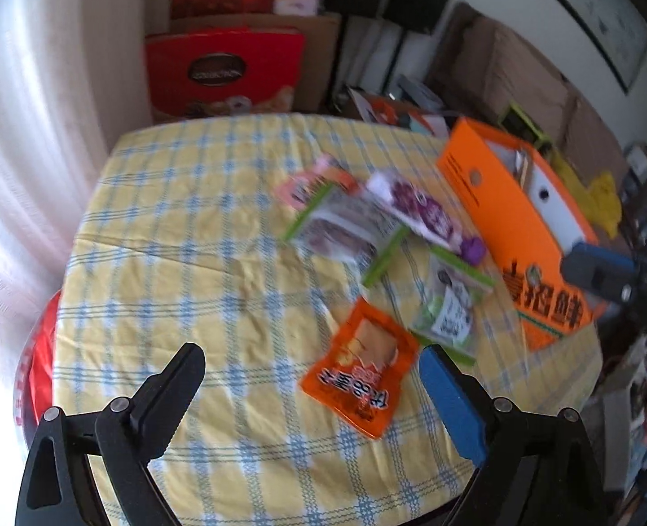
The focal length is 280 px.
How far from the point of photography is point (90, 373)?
122 millimetres

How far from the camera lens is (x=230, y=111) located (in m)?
0.498

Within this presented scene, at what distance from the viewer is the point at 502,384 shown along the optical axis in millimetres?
176

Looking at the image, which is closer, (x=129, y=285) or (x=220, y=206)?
(x=129, y=285)

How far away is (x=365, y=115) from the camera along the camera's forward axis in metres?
0.586

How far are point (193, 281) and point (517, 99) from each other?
1.071 m

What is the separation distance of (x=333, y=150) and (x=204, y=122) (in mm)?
150

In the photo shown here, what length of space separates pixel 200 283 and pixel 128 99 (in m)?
0.334

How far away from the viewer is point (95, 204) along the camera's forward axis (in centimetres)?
18.8

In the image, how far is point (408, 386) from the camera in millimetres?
163

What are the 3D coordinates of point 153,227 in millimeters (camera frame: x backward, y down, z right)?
(-187, -29, -132)

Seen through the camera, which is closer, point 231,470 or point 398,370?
point 231,470

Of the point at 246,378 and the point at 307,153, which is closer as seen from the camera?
the point at 246,378

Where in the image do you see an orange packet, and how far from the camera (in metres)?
(361,370), 0.154 metres

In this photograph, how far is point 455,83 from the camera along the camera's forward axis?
0.756 meters

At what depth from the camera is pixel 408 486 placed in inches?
4.85

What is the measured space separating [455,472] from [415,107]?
2.829ft

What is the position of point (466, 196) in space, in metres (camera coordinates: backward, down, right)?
(-0.273, -0.075, 0.159)
